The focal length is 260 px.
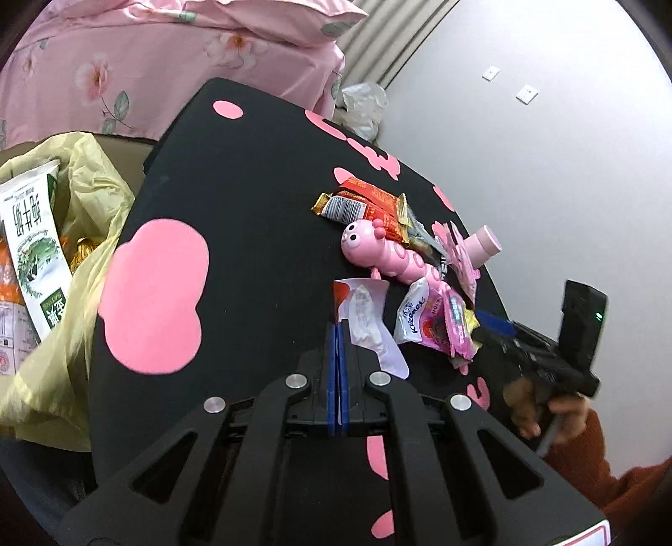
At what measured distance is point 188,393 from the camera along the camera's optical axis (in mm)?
94

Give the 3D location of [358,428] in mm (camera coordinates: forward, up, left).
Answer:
(65, -47, -7)

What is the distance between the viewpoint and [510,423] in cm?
21.9

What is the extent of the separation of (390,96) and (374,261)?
6.860 feet

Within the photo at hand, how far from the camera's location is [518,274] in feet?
2.236

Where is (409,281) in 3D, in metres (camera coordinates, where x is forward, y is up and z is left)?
(0.226, -0.012, -0.069)

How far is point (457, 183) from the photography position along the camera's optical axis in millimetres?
1004

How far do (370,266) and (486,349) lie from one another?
0.213 m

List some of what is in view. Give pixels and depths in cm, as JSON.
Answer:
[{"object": "pale wrapper", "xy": [370, 319], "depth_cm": 16.7}]

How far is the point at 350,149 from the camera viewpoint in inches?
13.97

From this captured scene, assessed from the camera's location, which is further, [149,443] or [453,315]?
[453,315]

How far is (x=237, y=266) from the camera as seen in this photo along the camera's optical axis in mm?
148

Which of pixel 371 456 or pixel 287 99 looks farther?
pixel 287 99

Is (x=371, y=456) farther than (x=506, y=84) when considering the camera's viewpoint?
No

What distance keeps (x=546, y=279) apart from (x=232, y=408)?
2.781 feet

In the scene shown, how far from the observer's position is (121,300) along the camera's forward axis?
9.5 cm

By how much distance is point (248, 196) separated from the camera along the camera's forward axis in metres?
0.185

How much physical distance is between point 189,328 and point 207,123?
203 mm
